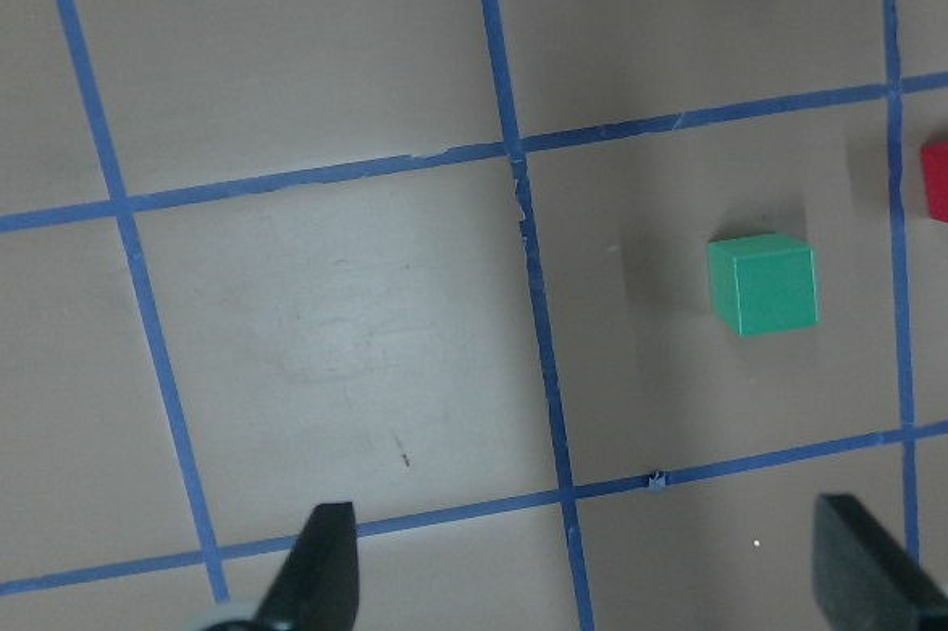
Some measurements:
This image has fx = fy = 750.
(1) find the forward offset of the green block from the fingertips along the gripper's axis
Report lengths in cm.
Solution: Roughly 28.5 cm ahead of the tips.
(2) To point the jaws dead-on at the green block, how much should they move horizontally and vertically in the gripper's own frame in cm?
Solution: You'd go 12.8 cm right and 0.9 cm up.
